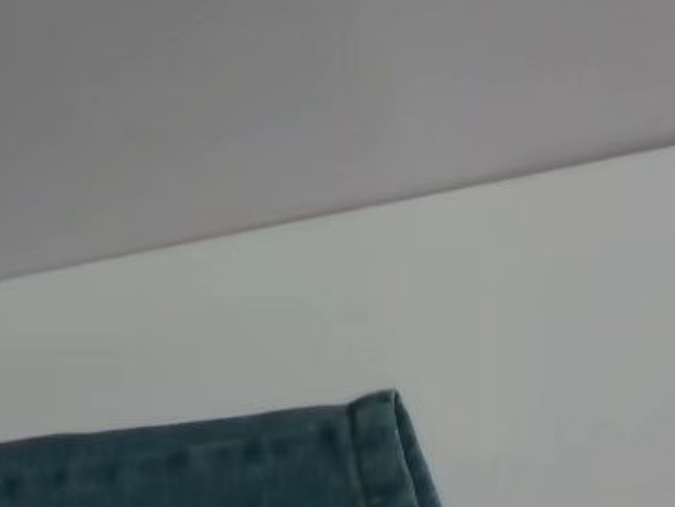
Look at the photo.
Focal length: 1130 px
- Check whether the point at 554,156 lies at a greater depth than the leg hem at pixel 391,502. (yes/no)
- Yes.
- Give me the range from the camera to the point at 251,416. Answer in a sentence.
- It's about 40.7cm away.
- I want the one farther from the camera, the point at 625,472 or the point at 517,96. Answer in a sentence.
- The point at 517,96 lies farther out.
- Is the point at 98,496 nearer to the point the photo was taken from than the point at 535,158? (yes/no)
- Yes.
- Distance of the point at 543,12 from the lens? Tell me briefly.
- Depth: 42.6cm.
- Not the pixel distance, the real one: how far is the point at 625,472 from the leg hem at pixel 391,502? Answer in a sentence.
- I'd say 7.5cm.
